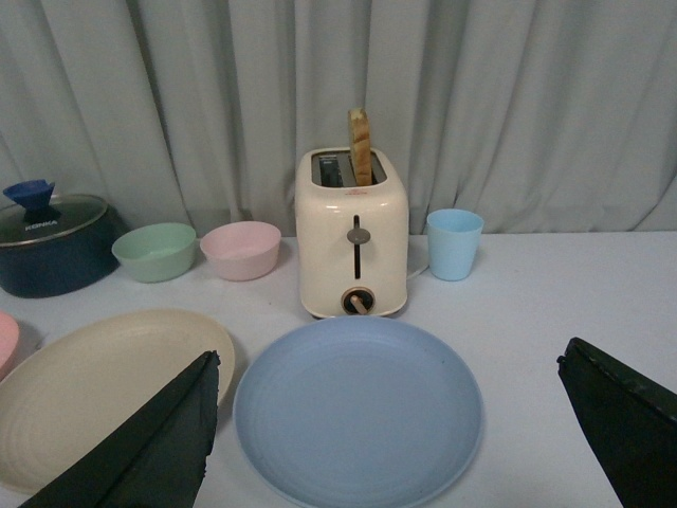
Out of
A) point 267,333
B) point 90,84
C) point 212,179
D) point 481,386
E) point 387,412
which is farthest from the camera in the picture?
point 212,179

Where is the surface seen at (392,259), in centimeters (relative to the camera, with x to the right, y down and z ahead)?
(6.1, 0.1, 47.6)

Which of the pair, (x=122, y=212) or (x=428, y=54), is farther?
(x=122, y=212)

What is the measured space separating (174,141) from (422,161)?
0.367m

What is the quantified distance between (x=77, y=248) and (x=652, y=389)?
64.2 cm

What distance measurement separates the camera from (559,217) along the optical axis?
68.7 cm

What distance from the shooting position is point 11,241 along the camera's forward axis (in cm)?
52.8

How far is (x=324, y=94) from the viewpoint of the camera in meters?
0.572

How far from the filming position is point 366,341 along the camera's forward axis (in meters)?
0.472

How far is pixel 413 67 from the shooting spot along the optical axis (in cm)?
53.8

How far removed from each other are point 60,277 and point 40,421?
0.795ft

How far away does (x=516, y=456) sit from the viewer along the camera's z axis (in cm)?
35.7

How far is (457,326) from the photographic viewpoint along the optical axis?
508mm

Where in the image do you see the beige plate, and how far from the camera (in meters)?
[102, 386], 0.428 meters

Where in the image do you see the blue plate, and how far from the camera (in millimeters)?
[357,411], 396 millimeters

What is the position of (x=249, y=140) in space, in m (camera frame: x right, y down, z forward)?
(-0.128, -0.169, 0.598)

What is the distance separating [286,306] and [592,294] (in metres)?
0.408

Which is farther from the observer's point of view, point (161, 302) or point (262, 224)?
point (262, 224)

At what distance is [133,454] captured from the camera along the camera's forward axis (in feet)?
0.220
